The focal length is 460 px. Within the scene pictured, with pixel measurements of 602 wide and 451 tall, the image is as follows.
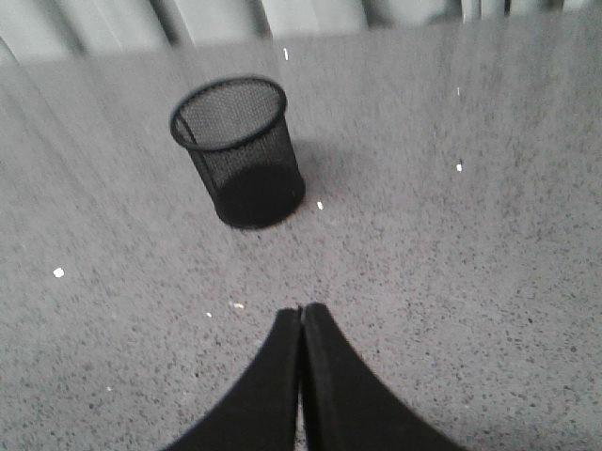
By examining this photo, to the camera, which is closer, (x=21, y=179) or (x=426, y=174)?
(x=426, y=174)

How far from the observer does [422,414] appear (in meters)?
0.27

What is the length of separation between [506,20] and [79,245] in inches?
19.71

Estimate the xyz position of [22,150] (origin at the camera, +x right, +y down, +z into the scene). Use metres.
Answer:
(-0.327, -0.075, 0.539)

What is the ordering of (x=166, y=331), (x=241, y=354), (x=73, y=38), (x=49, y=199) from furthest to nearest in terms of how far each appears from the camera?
1. (x=73, y=38)
2. (x=49, y=199)
3. (x=166, y=331)
4. (x=241, y=354)

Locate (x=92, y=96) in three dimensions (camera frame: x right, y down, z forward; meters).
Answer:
(-0.271, -0.153, 0.594)

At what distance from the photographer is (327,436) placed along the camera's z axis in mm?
63

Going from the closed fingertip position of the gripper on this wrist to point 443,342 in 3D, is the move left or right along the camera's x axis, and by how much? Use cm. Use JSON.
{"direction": "right", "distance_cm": 8.6}

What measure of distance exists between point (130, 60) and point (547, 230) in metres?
0.56

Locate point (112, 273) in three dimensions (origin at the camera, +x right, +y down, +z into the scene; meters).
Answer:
(-0.159, 0.048, 0.383)

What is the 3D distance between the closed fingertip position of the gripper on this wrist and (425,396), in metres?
0.18

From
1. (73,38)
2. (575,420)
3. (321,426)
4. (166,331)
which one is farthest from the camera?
(73,38)

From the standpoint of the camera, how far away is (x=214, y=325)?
0.33 m

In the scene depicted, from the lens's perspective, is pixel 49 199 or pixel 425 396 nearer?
pixel 425 396

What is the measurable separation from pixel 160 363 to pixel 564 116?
380 mm

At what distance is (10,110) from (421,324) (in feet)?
1.96

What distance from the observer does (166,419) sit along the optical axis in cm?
29.3

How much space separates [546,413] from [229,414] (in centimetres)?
24.6

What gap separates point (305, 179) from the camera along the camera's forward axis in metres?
0.41

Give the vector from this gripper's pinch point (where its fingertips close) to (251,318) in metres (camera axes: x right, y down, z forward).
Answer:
(-0.038, 0.041, 0.211)

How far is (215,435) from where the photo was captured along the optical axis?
0.06 meters

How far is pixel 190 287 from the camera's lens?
1.174 feet

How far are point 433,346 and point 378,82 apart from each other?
0.30 metres

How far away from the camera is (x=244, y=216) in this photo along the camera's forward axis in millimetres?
375

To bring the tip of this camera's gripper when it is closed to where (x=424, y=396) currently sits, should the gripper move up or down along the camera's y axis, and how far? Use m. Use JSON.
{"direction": "down", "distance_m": 0.074}

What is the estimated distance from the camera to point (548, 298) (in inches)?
11.62

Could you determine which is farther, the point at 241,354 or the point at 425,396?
the point at 241,354
